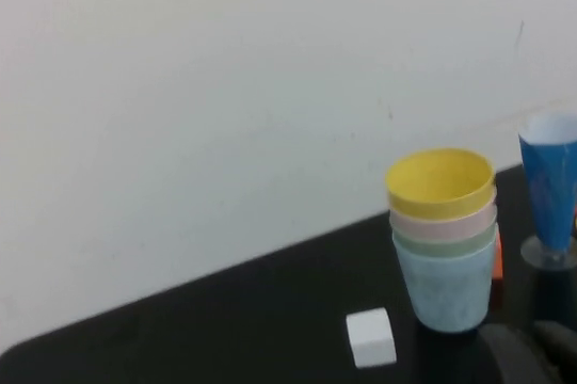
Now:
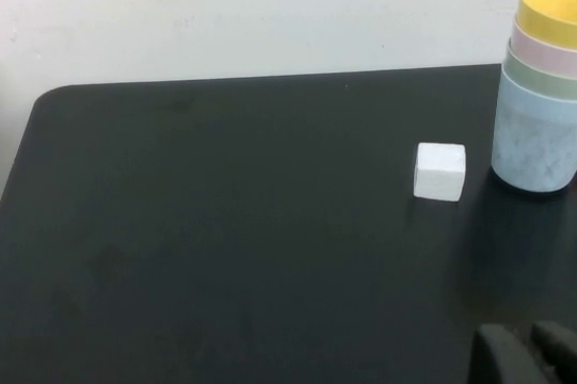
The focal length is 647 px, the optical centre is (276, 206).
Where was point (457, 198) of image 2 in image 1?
[394, 360]
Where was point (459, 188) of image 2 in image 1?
[392, 351]
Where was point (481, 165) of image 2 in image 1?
[407, 320]
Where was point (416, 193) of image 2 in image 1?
[358, 365]
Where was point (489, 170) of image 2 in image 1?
[415, 321]
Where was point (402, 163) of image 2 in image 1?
[339, 336]
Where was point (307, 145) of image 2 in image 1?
[251, 342]
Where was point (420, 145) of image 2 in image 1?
[348, 319]
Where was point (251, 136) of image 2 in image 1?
[198, 347]
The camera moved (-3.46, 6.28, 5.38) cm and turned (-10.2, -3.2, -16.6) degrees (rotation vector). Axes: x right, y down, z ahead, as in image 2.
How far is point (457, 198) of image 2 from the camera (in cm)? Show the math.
Match in image 1: (394, 360)
Lens distortion: small
Without the rotation = (394, 360) rotated by (10.2, 3.2, 16.6) degrees = (395, 276)
Disparity in y = 276 - 198 = 78 px
Pixels from centre = 276 - 206 = 70 px
Depth = (focal length × move down - pixels from centre × move ahead) / disparity = (647 × 6.28 - 70 × 5.38) / 78 = (4063.16 - 376.6) / 78 = 3686.56 / 78 = 47.3 cm
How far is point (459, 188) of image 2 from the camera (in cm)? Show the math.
Match in image 1: (392, 351)
Lens distortion: small
Without the rotation = (392, 351) rotated by (10.2, 3.2, 16.6) degrees = (396, 267)
Disparity in y = 267 - 188 = 79 px
Pixels from centre = 267 - 206 = 61 px
Depth = (focal length × move down - pixels from centre × move ahead) / disparity = (647 × 6.28 - 61 × 5.38) / 79 = (4063.16 - 328.18) / 79 = 3734.98 / 79 = 47.3 cm
